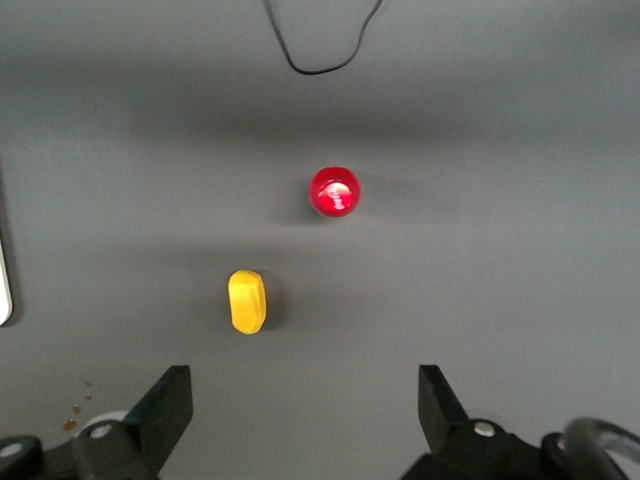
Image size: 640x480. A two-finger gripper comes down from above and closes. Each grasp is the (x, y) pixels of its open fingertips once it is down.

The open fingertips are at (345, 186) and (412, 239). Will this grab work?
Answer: No

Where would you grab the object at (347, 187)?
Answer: [[303, 209], [368, 183]]

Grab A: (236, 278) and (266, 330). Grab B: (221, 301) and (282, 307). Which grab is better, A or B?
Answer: B

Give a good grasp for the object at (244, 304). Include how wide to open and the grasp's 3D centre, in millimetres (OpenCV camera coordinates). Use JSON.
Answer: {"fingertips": [[228, 299], [272, 296]], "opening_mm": 57, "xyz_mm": [-96, 75, 499]}

